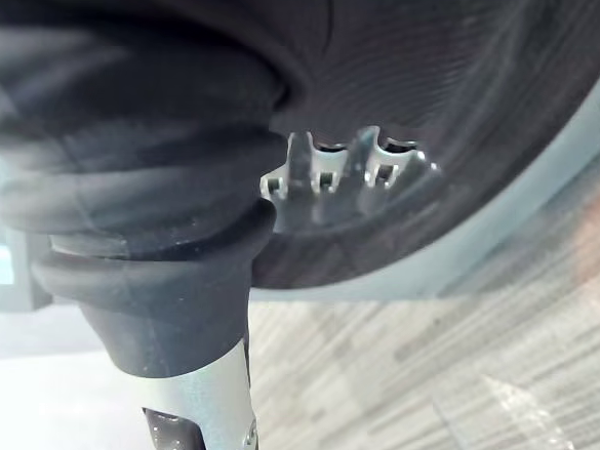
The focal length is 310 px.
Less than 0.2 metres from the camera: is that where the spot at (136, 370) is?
Yes.
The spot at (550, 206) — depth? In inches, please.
20.5 inches.
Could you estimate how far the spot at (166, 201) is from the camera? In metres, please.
0.081 metres.
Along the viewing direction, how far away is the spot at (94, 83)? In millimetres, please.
64 millimetres.
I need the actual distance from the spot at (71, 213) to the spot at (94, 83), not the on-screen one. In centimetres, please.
3.0 centimetres.
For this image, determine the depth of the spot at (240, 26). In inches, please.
3.0 inches.
